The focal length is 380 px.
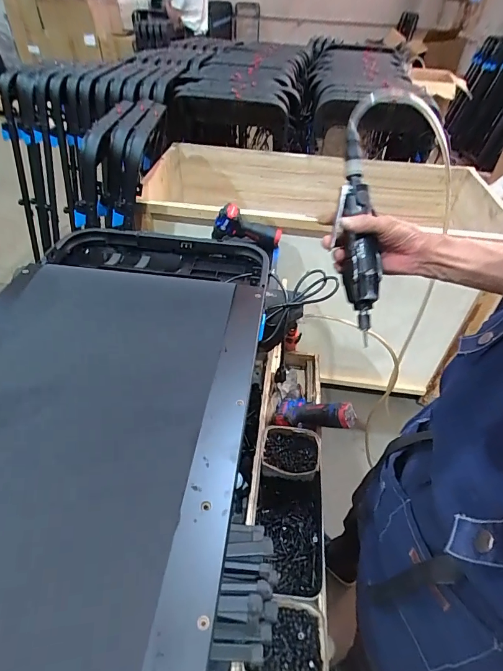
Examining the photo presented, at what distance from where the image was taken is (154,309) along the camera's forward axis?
0.791 metres

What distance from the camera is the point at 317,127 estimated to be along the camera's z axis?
5.374 ft

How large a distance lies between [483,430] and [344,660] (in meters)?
1.034

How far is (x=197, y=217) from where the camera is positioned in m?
1.215

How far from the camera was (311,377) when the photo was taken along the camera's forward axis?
41.06 inches

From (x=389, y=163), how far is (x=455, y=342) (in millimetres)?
898

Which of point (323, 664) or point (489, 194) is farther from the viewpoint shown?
point (489, 194)

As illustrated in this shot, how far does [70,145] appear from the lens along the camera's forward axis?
1.616 m

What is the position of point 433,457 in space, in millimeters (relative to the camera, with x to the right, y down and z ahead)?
(178, 119, 369)

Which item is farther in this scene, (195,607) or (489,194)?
(489,194)

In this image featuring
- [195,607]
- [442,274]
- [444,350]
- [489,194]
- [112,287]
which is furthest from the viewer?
[444,350]

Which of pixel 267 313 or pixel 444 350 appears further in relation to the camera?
pixel 444 350

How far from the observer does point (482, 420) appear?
0.330 metres

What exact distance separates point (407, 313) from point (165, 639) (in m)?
1.490

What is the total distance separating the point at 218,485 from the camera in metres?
0.455

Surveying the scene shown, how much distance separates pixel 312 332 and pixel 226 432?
102.8cm

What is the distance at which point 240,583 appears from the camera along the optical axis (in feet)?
1.850

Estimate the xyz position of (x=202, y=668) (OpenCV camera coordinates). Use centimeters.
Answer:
(-4.4, 30.0, 34.0)

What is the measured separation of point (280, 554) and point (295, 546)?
30mm

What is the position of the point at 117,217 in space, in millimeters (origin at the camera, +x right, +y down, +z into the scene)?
(-409, -358, 1146)

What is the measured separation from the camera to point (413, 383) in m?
1.600

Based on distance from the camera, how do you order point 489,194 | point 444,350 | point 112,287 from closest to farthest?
point 112,287 → point 489,194 → point 444,350

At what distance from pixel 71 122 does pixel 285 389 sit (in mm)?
1381
